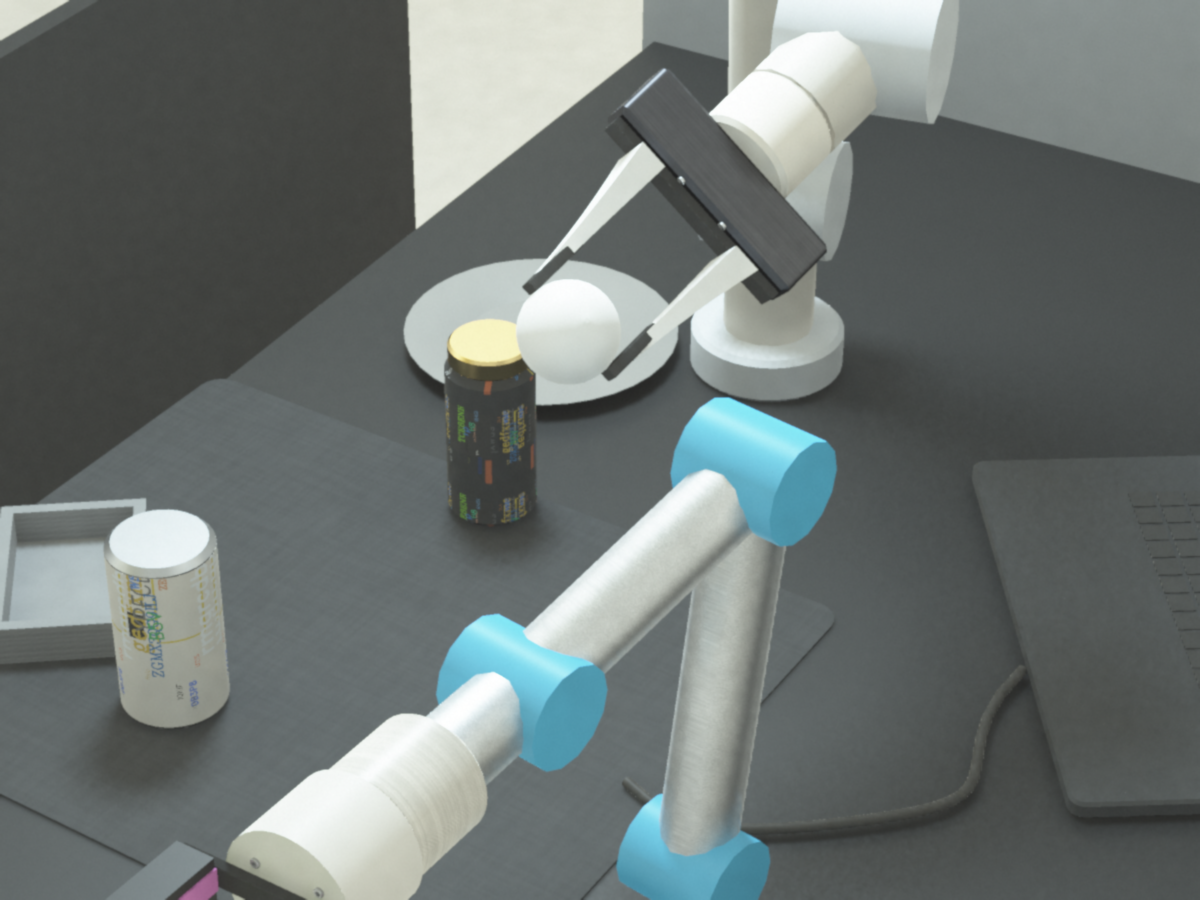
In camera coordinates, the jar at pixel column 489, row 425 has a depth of 1.78 metres.
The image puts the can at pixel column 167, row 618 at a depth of 1.61 metres.
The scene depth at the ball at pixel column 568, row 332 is 1.46 metres.
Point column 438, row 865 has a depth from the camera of 1.56 metres.
